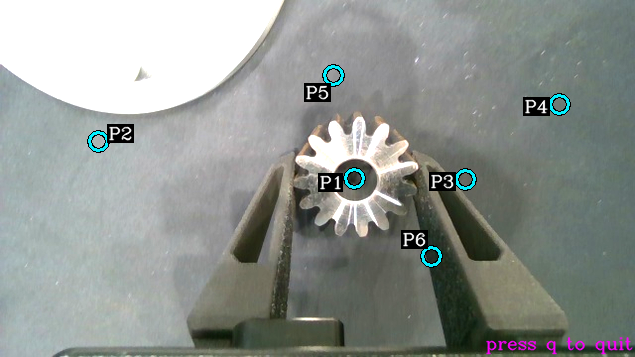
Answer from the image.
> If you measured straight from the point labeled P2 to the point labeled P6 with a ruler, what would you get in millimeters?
143 mm
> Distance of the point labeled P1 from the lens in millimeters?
119 mm
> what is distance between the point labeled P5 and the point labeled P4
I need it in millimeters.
85 mm
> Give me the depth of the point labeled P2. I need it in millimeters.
140 mm
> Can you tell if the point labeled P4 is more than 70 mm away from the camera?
yes
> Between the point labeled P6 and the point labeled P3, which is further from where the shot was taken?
the point labeled P3
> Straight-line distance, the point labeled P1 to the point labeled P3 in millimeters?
48 mm
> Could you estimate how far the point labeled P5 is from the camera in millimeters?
123 mm
